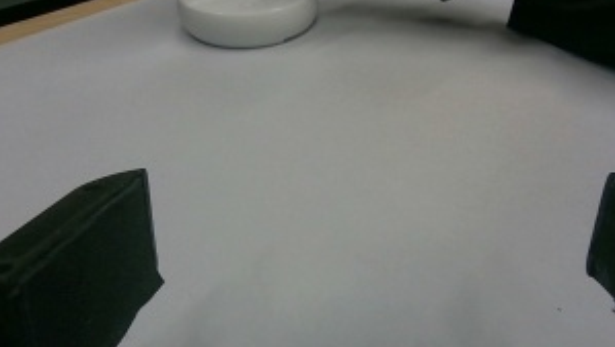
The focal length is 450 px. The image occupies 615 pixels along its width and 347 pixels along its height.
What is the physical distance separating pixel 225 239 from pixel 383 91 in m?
0.155

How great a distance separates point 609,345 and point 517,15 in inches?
11.16

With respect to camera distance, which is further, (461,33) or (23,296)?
(461,33)

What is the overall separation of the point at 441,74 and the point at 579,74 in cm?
9.9

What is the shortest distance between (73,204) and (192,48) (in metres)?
0.309

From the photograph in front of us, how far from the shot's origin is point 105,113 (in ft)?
0.967

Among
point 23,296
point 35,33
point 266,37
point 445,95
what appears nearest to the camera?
point 23,296

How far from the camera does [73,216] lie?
7.4 centimetres

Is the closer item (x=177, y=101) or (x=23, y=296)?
(x=23, y=296)

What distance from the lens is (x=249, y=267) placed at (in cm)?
19.6

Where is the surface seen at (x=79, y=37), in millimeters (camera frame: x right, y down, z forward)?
(-194, -116, 387)

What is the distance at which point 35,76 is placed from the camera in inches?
13.26

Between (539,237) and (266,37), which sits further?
(266,37)

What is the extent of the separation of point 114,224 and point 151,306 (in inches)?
4.56

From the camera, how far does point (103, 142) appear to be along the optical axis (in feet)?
0.891

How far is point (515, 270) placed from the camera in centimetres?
18.8

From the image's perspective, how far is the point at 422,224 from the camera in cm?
21.0

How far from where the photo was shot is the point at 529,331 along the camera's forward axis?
0.166 meters

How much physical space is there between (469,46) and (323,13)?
13.6cm

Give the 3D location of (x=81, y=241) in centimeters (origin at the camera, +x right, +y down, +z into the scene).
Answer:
(-3.6, 1.1, 7.2)

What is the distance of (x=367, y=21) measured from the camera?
1.284 ft

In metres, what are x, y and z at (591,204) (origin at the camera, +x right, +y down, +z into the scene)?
(0.141, 0.015, 0.214)

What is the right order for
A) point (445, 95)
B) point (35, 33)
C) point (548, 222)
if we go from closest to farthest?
point (548, 222)
point (445, 95)
point (35, 33)
